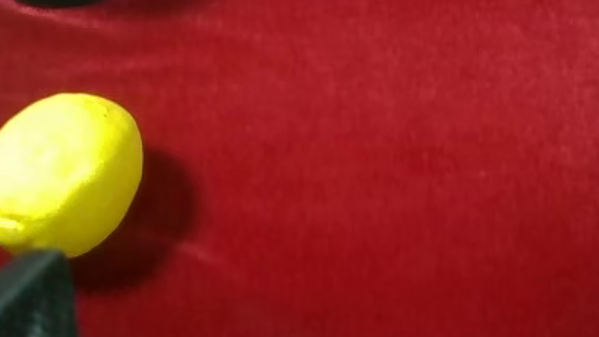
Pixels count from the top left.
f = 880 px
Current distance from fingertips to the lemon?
0.288 meters.

